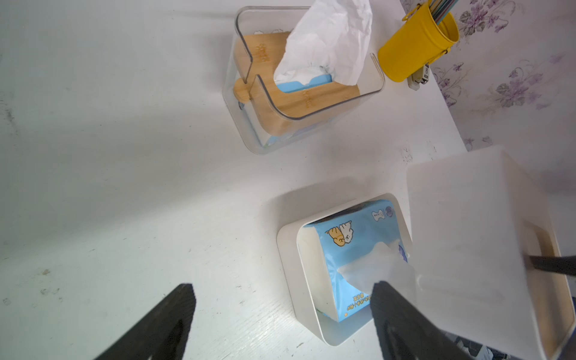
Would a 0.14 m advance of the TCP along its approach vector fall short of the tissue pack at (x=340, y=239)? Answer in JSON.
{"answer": false}
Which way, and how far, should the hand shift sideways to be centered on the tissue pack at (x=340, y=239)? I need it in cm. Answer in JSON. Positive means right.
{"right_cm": 6.5}
